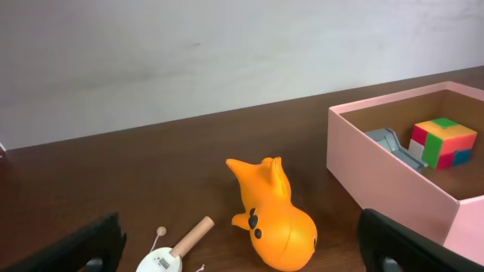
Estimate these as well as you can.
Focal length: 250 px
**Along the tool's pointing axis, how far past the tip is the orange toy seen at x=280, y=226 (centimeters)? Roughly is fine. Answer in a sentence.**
The remaining forward travel before the fingers are even with the orange toy seen at x=280, y=226 is 9 centimeters.

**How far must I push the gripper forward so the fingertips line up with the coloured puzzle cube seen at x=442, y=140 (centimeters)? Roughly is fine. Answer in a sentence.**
The along-axis distance from the fingertips to the coloured puzzle cube seen at x=442, y=140 works out to 21 centimeters.

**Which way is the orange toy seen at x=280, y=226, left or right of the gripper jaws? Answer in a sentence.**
Relative to the gripper, the orange toy seen at x=280, y=226 is on the right.

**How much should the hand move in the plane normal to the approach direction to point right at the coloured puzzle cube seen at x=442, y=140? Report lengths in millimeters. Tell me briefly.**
You'd move 262 millimeters to the right and 72 millimeters down.

